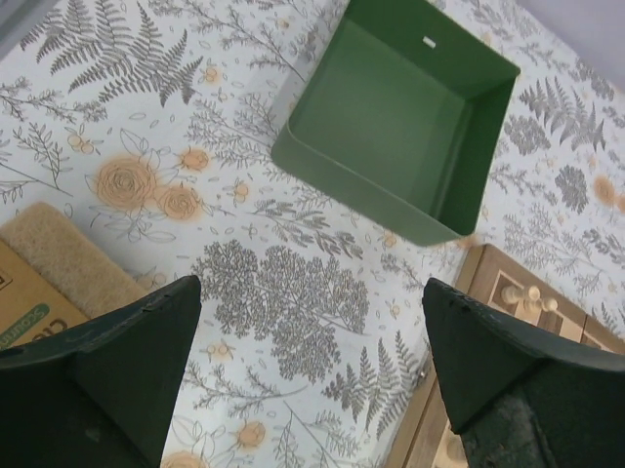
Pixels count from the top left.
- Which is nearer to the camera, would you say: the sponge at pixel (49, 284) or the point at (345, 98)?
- The sponge at pixel (49, 284) sits closer.
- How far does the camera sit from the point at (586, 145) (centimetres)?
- The point at (586, 145) sits about 49.8 cm away.
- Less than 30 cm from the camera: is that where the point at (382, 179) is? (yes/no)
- No
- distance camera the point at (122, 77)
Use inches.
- It's 12.0 in away.
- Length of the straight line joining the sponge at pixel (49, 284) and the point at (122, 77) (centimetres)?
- Best guess: 18.0 cm.
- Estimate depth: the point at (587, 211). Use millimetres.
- About 472 mm from the camera.
